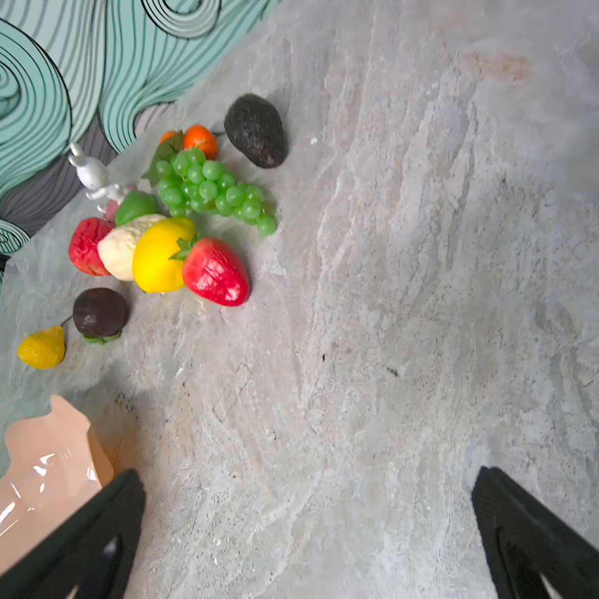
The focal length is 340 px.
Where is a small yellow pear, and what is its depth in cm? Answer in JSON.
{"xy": [42, 346], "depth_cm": 48.9}
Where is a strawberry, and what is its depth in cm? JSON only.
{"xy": [215, 277], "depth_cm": 32.5}
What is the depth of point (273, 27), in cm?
45.2
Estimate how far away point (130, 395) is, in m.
0.406
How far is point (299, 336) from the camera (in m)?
0.298
